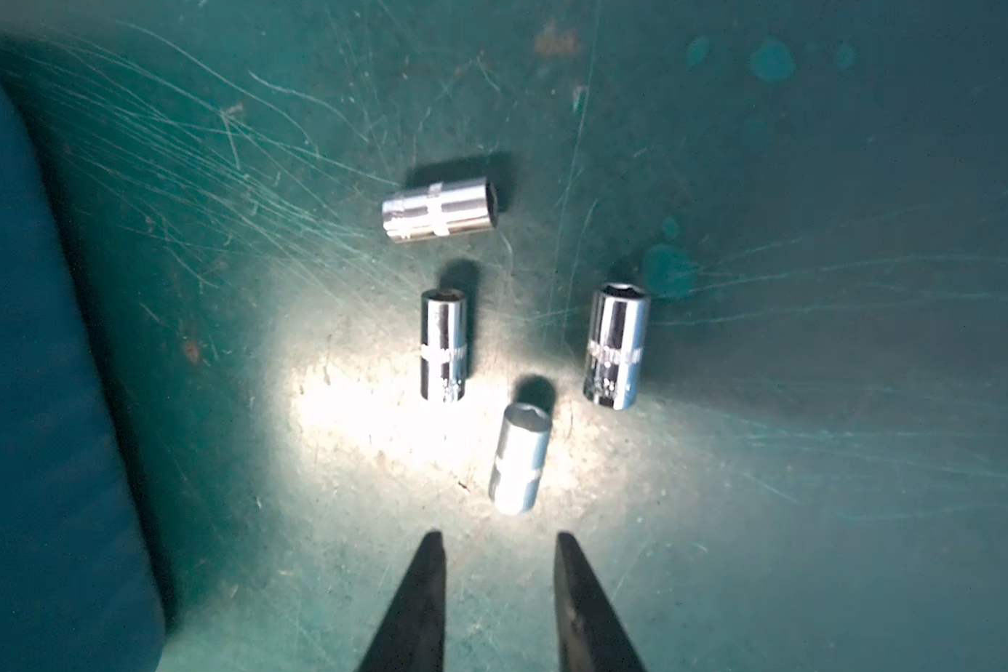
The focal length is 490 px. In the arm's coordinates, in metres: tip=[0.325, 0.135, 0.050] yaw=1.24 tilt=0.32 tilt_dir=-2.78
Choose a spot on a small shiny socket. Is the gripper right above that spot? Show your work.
Small shiny socket: at (524, 436)
Spot straight below the gripper: (513, 487)
Offset right in the picture ≈ 0.003 m
Offset up in the picture ≈ 0.014 m
Picture right, in the arm's axes = (cos(yaw), sin(yaw)) = (cos(1.24), sin(1.24)) = (0.325, 0.946)
Picture up, in the arm's axes = (-sin(yaw), cos(yaw)) = (-0.946, 0.325)
Move = offset right × picture right + offset up × picture up = 0.003 × (0.325, 0.946) + 0.014 × (-0.946, 0.325) = (-0.012, 0.007) m
Goal = tip + move = (0.325, 0.135) + (-0.012, 0.007) = (0.313, 0.142) m
Length of the move = √((-0.012)² + 0.007²) = 0.014 m
Lined up (within 0.02 m)? 0.014 < 0.02, so yes
